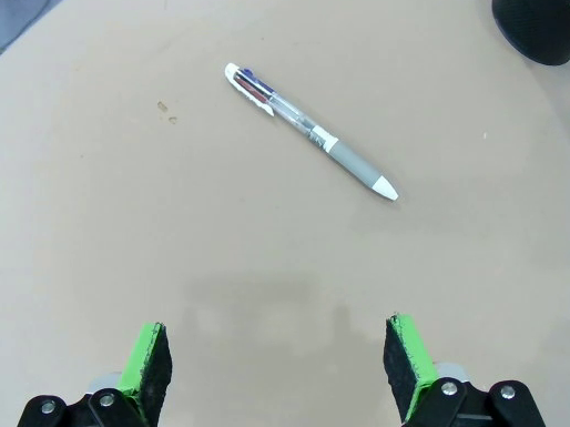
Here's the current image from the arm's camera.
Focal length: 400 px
Measure how far pixel (x=288, y=248) and the pen holder seen at (x=558, y=3) are from each other. In cm, please.

23.5 cm

Measure how far pixel (x=173, y=206) and the silver-white pen seen at (x=309, y=131) are from each other. In cm, please.

10.1 cm

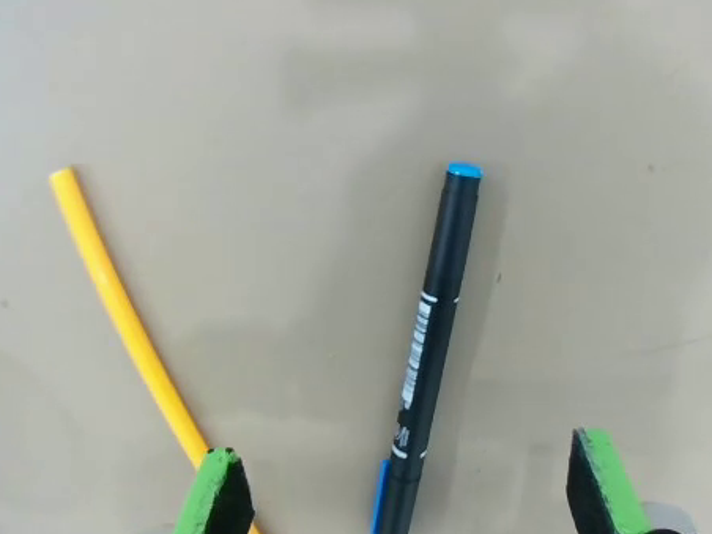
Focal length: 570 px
Measure how far the pencil seen at (x=156, y=359) and the dark pen seen at (x=427, y=356) are from each other. In cm, please.

8.4 cm

Measure how far pixel (x=235, y=98) and pixel (x=460, y=172) are from each other. In cm, please.

6.1 cm

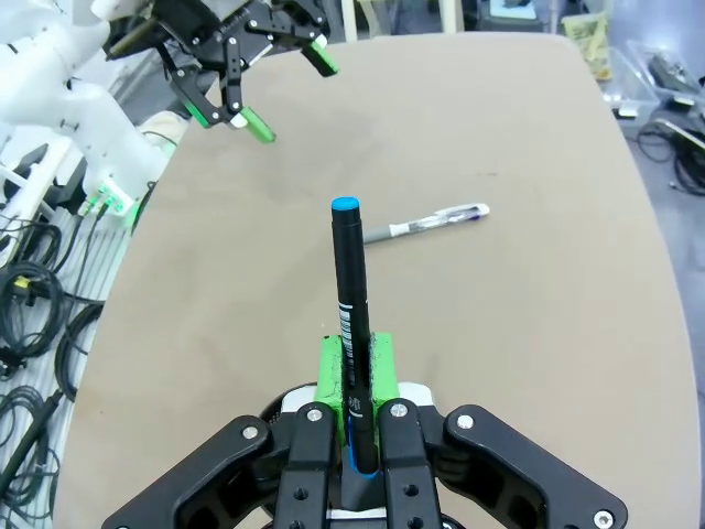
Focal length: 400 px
Measure how far the pen seen at (x=349, y=297) and pixel (x=452, y=154) are from each other. In cm, please.

31.5 cm

Measure how far pixel (x=475, y=101) and pixel (x=567, y=403) are from each other. In cm, please.

34.6 cm

